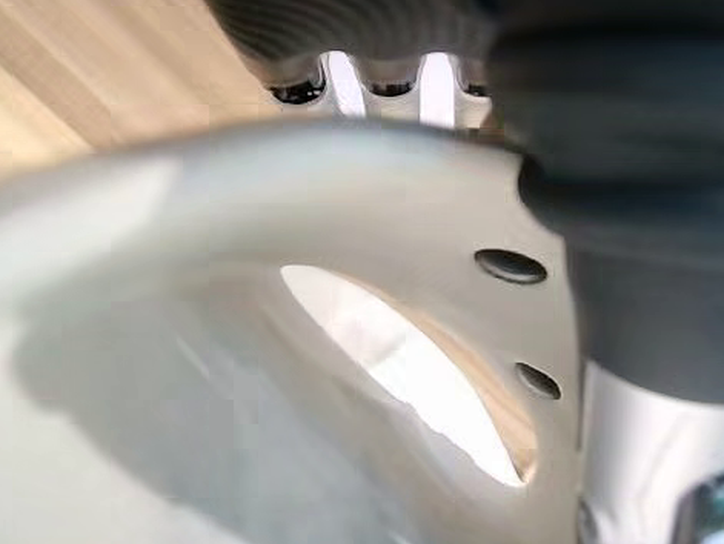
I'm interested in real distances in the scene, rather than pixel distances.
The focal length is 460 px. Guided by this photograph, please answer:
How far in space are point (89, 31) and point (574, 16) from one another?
14.7cm

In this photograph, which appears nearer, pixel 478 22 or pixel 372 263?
pixel 478 22

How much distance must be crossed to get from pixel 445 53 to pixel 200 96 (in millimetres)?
106

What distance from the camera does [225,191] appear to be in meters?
0.10

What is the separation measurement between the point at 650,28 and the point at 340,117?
48 mm

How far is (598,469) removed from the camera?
6.0 centimetres

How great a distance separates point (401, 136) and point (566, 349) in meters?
0.06

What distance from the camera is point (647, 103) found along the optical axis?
4.3 cm

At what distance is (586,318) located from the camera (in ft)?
0.20

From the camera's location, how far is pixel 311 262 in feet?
0.43

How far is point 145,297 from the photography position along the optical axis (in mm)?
153

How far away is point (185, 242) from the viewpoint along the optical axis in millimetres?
129

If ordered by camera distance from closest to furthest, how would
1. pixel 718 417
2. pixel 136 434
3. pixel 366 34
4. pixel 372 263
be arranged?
pixel 718 417
pixel 366 34
pixel 372 263
pixel 136 434

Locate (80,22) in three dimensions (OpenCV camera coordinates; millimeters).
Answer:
(-80, -71, 147)

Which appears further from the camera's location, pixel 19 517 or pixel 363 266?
pixel 19 517

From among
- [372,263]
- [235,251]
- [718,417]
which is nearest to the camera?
[718,417]

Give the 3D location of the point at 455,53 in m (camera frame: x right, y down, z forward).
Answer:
(0.014, -0.031, 0.067)

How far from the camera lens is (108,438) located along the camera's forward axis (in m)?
0.16

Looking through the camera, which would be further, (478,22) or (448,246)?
(448,246)

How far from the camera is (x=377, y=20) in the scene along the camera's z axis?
0.07 metres

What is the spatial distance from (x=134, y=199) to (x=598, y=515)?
109 mm

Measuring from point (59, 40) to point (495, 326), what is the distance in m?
0.15

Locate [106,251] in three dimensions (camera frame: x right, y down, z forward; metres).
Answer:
(-0.065, -0.005, 0.129)
